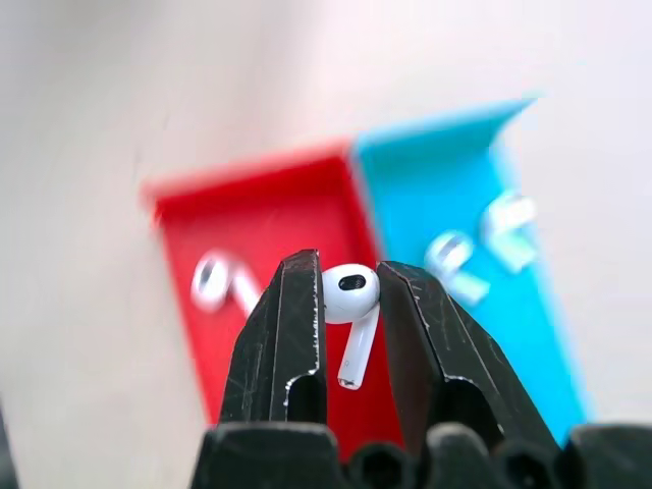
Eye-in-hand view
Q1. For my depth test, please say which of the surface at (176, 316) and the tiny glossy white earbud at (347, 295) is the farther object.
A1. The surface at (176, 316)

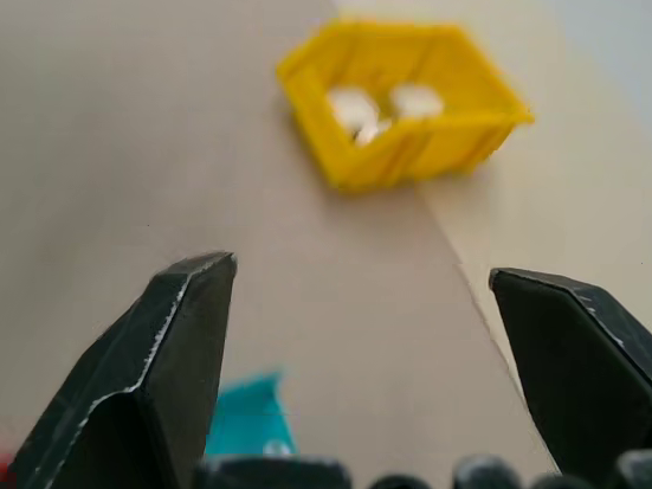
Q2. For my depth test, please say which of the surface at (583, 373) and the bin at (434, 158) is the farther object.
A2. The bin at (434, 158)

